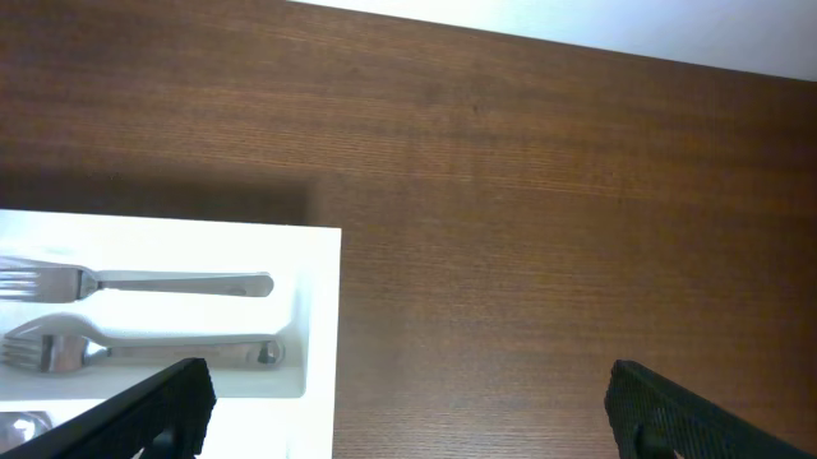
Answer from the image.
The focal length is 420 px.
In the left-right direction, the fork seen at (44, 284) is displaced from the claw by twenty-six centimetres to the left.
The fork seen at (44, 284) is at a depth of twenty-nine centimetres.
